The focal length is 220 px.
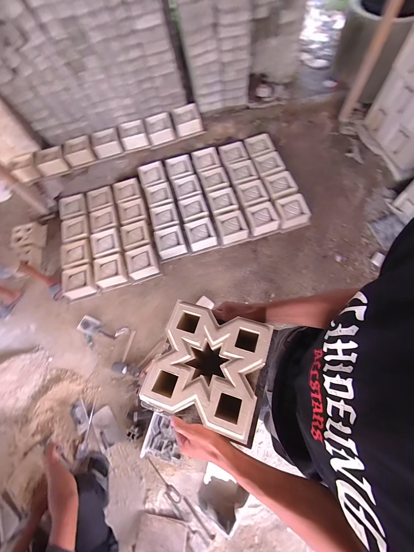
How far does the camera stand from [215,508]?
3.470ft

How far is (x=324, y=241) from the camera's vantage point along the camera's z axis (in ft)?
5.828

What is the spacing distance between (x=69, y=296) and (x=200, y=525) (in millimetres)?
1632

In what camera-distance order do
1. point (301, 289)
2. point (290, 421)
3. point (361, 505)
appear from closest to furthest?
point (361, 505)
point (290, 421)
point (301, 289)

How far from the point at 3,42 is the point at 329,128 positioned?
2.600m

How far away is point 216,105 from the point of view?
2.046m

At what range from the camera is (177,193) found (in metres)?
1.968

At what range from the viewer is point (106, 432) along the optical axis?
1247 millimetres

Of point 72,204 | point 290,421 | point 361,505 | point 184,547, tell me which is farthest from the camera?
point 72,204

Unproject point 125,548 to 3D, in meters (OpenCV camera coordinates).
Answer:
(-0.421, 1.410, 1.012)

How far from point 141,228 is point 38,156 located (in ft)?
3.477

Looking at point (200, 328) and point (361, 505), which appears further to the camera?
point (200, 328)

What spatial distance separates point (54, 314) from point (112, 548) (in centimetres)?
141.3

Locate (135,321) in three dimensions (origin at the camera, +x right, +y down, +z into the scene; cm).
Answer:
(-52.2, 35.1, 158.4)

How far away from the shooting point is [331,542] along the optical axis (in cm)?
26.1

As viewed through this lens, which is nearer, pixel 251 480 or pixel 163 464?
pixel 251 480

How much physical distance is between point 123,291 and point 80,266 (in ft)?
1.280

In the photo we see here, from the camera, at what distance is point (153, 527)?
103.0 centimetres

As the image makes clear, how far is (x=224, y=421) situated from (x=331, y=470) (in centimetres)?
15.8

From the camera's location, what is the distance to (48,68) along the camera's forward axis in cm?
162.7

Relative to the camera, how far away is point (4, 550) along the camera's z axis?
3.379 feet

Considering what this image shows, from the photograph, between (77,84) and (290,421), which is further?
(77,84)

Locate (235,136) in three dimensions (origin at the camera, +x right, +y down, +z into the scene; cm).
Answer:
(26.9, -126.8, 211.0)
